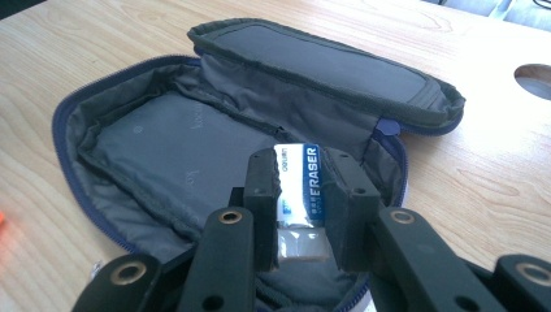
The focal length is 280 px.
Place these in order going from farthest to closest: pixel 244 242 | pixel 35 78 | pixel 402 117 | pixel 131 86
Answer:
pixel 35 78 → pixel 131 86 → pixel 402 117 → pixel 244 242

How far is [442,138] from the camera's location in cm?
21.0

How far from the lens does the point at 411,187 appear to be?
0.615ft

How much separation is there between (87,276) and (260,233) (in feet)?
0.47

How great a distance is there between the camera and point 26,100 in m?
0.26

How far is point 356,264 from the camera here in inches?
3.03

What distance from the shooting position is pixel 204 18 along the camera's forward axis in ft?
1.08

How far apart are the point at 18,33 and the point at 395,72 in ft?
1.36

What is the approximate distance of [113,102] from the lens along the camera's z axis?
21.2 cm

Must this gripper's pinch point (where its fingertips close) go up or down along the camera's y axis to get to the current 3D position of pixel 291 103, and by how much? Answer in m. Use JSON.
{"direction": "up", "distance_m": 0.044}

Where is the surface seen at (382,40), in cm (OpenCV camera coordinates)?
(11.0, -11.7, 28.7)

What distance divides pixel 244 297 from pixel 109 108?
21.2 cm

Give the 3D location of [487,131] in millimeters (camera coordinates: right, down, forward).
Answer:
(161, -18, 212)

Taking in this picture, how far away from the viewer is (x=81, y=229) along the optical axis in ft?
0.59

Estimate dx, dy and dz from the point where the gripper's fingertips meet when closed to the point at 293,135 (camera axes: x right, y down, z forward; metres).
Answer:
(0.004, -0.021, 0.092)

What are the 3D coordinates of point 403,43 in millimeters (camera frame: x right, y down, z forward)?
(129, -113, 283)

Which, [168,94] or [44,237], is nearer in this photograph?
[44,237]

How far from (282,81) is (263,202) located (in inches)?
5.68

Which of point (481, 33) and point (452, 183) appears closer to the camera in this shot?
point (452, 183)

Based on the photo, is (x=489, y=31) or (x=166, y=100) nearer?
(x=166, y=100)

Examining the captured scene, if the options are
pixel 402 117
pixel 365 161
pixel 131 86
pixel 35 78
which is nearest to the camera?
pixel 402 117

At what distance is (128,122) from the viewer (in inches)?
8.55

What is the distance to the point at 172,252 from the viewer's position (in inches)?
5.66

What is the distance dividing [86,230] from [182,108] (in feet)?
0.36

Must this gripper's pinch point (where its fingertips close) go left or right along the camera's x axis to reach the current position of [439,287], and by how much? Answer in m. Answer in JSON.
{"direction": "right", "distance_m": 0.020}

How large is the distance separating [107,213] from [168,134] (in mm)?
79

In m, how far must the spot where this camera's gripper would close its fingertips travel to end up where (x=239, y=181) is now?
0.08
